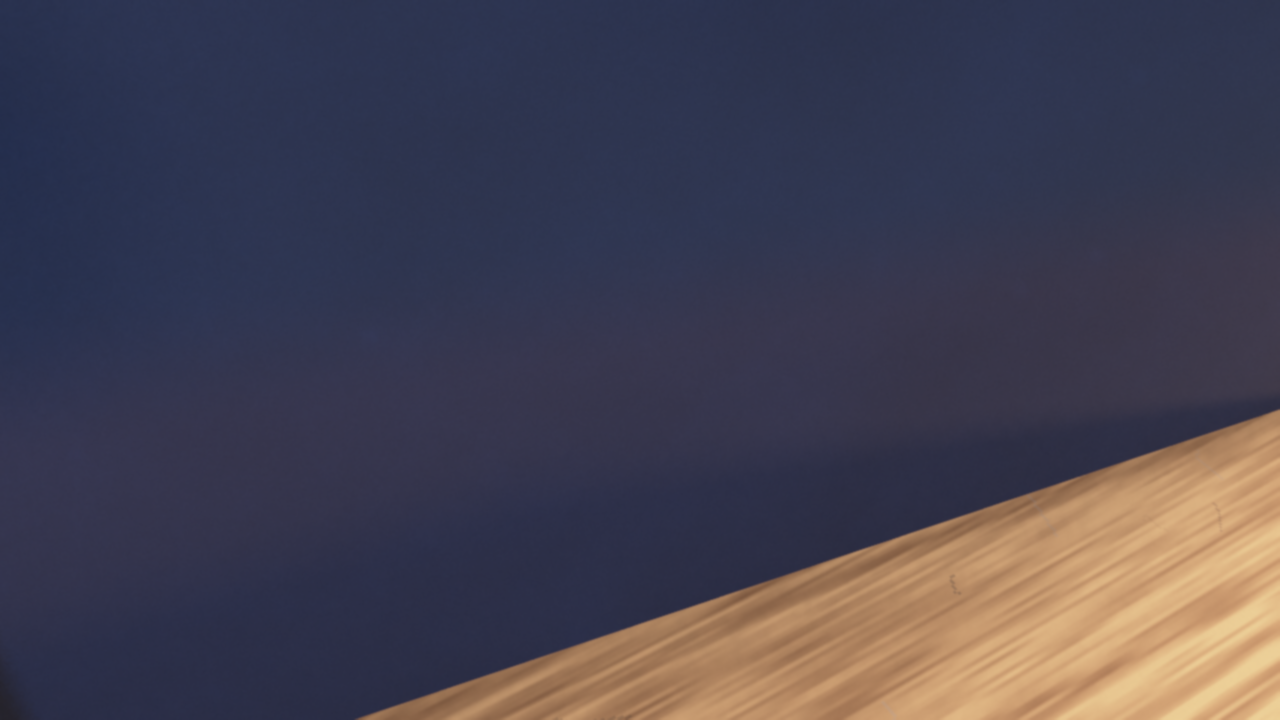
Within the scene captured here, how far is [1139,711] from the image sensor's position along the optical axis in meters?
0.285

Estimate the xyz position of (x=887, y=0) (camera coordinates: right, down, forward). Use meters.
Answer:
(0.037, -0.053, 0.214)

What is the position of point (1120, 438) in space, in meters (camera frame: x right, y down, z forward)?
(0.109, 0.018, 0.327)

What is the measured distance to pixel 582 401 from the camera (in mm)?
245

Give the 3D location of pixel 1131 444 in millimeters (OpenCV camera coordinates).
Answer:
(113, 19, 331)

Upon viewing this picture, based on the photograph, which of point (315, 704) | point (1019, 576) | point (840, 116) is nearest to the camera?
point (840, 116)

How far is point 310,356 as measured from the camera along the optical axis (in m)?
0.214

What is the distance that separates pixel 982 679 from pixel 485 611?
101 millimetres

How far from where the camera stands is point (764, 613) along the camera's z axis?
0.984ft

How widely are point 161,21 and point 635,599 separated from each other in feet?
0.521

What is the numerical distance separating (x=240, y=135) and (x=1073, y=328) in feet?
0.575

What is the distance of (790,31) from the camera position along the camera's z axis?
8.30 inches

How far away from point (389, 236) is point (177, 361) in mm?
35

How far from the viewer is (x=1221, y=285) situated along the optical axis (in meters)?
0.302

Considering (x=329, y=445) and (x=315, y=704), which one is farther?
(x=315, y=704)

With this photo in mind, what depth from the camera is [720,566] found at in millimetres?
295

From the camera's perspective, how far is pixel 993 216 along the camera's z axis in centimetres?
25.7

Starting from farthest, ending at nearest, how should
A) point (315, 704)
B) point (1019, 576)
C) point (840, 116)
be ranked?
1. point (1019, 576)
2. point (315, 704)
3. point (840, 116)

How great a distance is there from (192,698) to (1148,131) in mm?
198

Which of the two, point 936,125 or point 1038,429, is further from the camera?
point 1038,429

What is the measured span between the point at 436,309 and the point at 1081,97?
0.116m

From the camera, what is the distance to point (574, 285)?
0.227 metres
